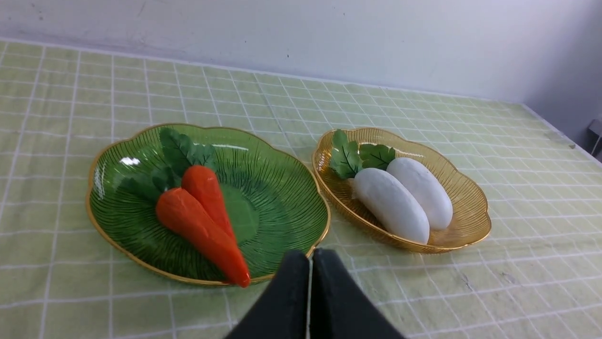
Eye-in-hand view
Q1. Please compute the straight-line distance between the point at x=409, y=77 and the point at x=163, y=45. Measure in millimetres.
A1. 529 mm.

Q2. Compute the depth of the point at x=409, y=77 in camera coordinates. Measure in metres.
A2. 0.969 m.

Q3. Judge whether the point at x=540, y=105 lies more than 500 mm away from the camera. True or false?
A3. True.

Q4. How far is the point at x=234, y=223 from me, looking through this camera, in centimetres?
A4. 47.3 cm.

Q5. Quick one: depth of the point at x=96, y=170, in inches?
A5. 16.8 in.

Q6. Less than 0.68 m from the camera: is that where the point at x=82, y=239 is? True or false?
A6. True.

